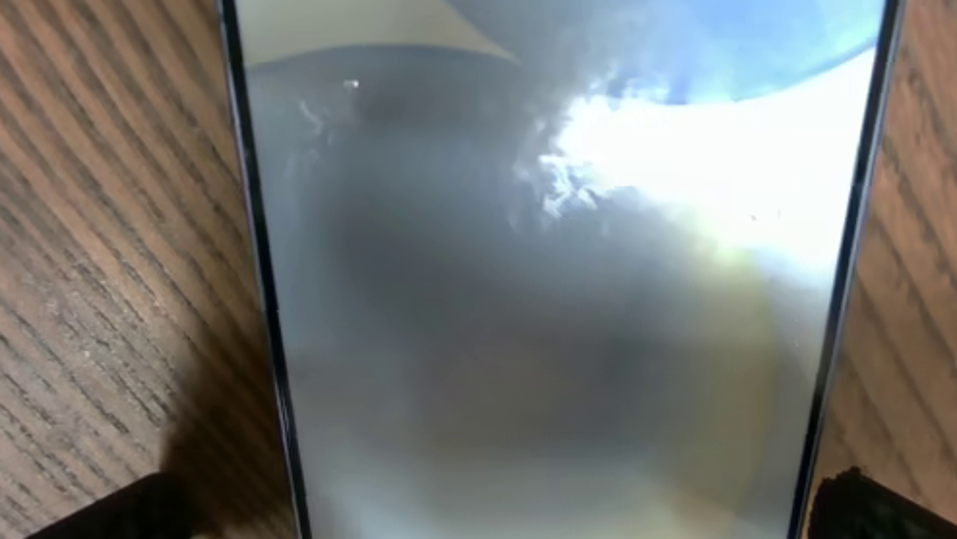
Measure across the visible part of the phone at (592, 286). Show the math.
Actual size: about 8.3 cm
Edge pixels: (260, 286), (847, 286)
Apparent size = 847 - 260 = 587 px
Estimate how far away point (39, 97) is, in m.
0.07
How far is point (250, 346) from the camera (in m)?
0.09
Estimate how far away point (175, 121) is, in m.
0.08
